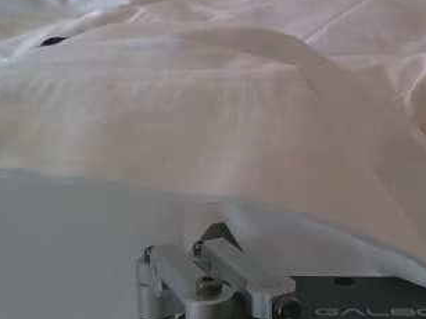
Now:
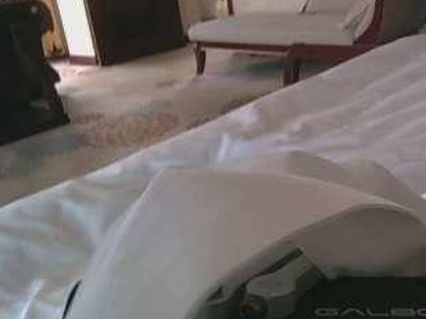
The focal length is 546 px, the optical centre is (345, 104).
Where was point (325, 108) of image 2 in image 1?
out of view
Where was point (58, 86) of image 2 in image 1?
out of view
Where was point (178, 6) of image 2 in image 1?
out of view
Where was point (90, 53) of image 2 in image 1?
out of view
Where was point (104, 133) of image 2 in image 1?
out of view
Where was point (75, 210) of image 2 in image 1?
out of view
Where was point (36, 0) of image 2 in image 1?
out of view
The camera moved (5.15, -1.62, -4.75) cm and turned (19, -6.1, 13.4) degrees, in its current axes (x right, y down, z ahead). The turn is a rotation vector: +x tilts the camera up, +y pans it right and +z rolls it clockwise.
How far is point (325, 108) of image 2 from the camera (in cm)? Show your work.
In image 1: out of view, so can't triangulate
Estimated depth ≈ 115.5 cm
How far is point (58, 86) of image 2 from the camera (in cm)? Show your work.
In image 1: out of view, so can't triangulate
Estimated depth ≈ 407.2 cm
